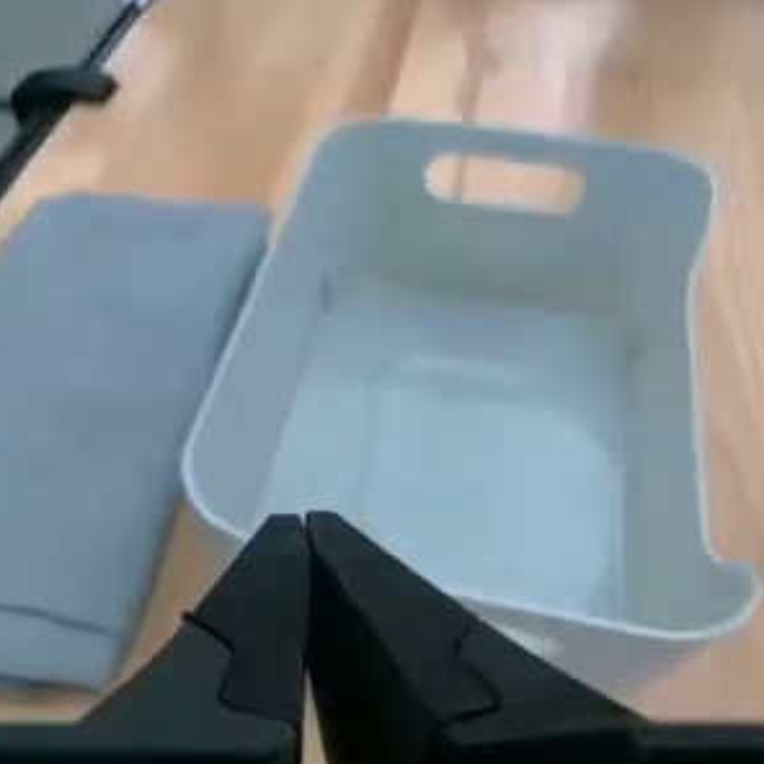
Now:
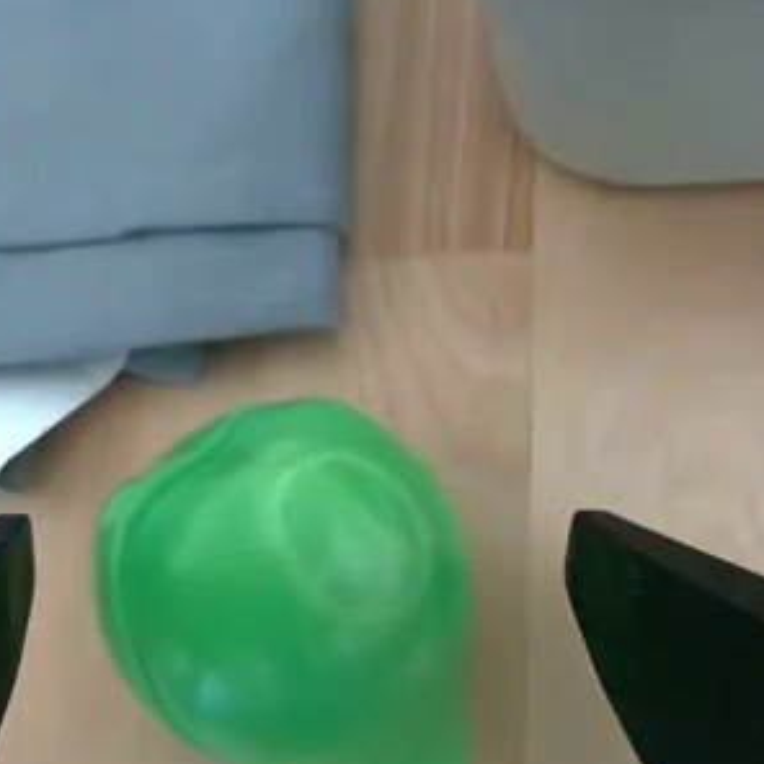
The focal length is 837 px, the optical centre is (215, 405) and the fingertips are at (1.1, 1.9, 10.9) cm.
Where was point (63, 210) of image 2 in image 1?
out of view
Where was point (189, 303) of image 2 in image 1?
[33, 656]
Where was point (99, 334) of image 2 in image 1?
out of view
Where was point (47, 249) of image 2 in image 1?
out of view
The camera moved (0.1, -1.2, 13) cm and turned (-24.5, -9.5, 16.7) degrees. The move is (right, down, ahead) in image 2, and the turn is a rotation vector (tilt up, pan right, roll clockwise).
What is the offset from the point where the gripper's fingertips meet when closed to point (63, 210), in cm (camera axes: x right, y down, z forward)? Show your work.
In image 1: out of view, so can't triangulate
Depth by eye ≈ 15.6 cm
Right of the camera = (x - centre x) * depth / focal length = (63 - 215) * 15.6 / 837 = -2.8 cm
Down from the camera = (y - centre y) * depth / focal length = (210 - 405) * 15.6 / 837 = -3.6 cm
Offset = (right, down, depth) - fingertips = (-2.8, -3.6, 15.6) - (1.1, 1.9, 10.9) = (-3.9, -5.5, 4.7) cm
Would closing now pinch that exact spot? no
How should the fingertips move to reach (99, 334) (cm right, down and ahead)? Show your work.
In image 1: out of view, so can't triangulate
Depth by eye ≈ 14.8 cm
Right of the camera = (x - centre x) * depth / focal length = (99 - 215) * 14.8 / 837 = -2.1 cm
Down from the camera = (y - centre y) * depth / focal length = (334 - 405) * 14.8 / 837 = -1.3 cm
Offset = (right, down, depth) - fingertips = (-2.1, -1.3, 14.8) - (1.1, 1.9, 10.9) = (-3.2, -3.2, 3.9) cm
Would closing now pinch that exact spot? no
